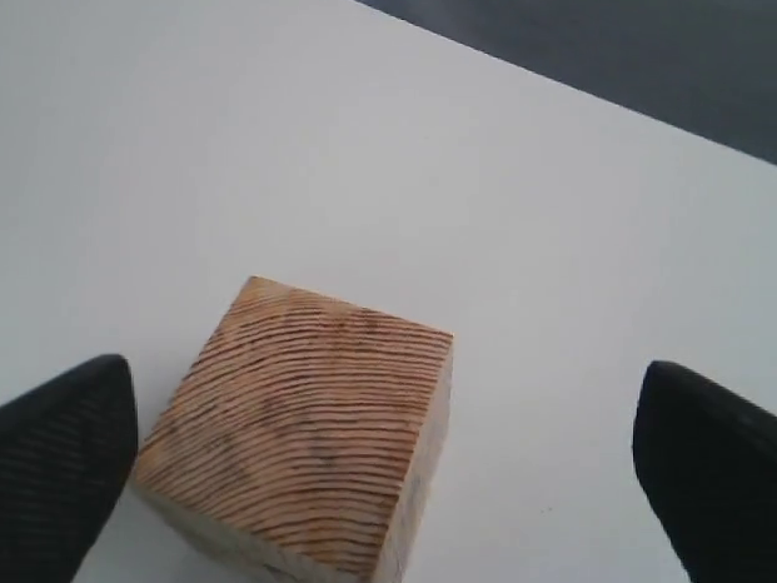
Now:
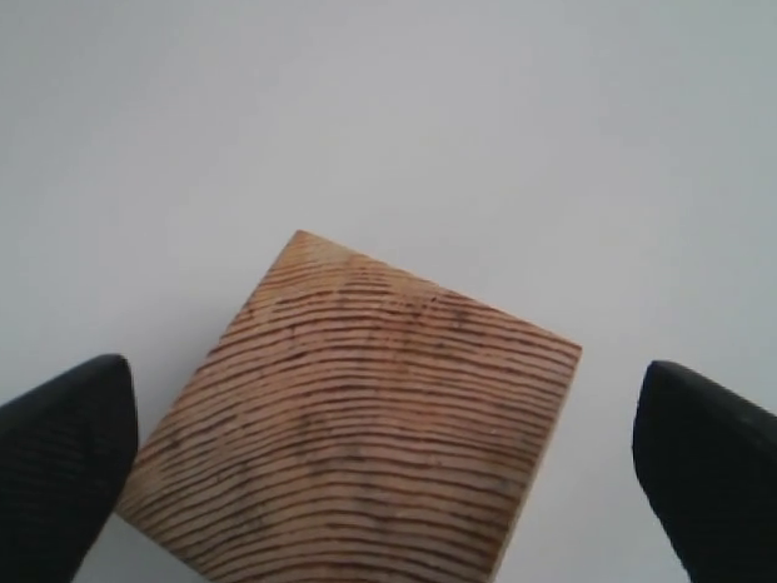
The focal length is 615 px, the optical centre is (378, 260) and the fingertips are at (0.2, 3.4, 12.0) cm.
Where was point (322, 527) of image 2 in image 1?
[287, 469]
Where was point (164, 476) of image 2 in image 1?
[167, 453]
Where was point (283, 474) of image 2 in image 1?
[256, 439]
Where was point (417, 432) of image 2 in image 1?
[347, 400]
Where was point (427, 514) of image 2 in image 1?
[359, 450]
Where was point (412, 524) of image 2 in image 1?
[349, 458]
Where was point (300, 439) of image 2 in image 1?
[266, 415]
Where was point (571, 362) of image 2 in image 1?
[446, 345]
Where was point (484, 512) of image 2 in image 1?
[396, 443]
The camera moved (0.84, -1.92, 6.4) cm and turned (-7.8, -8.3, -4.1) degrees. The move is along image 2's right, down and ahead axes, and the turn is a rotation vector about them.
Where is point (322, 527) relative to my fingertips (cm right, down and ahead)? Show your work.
Match in image 1: (287, 469)
Lens distortion: small
Corrected for the turn = (287, 469) rotated by (7.8, 8.3, 4.1) degrees = (367, 374)
Parallax in y = 374 - 527 = -153 px
Pixels from centre = 374 - 260 = 114 px
Depth = (focal length * move down - pixels from centre * move ahead) / parallax = (615 * (-1.92) - 114 * 6.4) / (-153) = (-1180.8 - 729.6) / (-153) = -1910.4 / (-153) = 12.5 cm
Right of the camera = (x - centre x) * depth / focal length = (322 - 378) * 12.5 / 615 = -1.1 cm
Down from the camera = (y - centre y) * depth / focal length = (527 - 260) * 12.5 / 615 = 5.4 cm
Offset = (right, down, depth) - fingertips = (-1.1, 5.4, 12.5) - (0.2, 3.4, 12.0) = (-1.3, 2.0, 0.5) cm
Would the fingertips close on that exact spot? no
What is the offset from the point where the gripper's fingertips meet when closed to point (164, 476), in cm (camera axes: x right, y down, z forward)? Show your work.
Match in image 1: (167, 453)
Lens distortion: small
Corrected for the turn = (167, 453) rotated by (7.8, 8.3, 4.1) degrees = (258, 347)
Parallax in y = 347 - 476 = -129 px
Pixels from centre = 347 - 260 = 87 px
Depth = (focal length * move down - pixels from centre * move ahead) / parallax = (615 * (-1.92) - 87 * 6.4) / (-129) = (-1180.8 - 556.8) / (-129) = -1737.6 / (-129) = 13.5 cm
Right of the camera = (x - centre x) * depth / focal length = (164 - 378) * 13.5 / 615 = -4.7 cm
Down from the camera = (y - centre y) * depth / focal length = (476 - 260) * 13.5 / 615 = 4.7 cm
Offset = (right, down, depth) - fingertips = (-4.7, 4.7, 13.5) - (0.2, 3.4, 12.0) = (-4.9, 1.3, 1.5) cm
Would the fingertips close on that exact spot? no
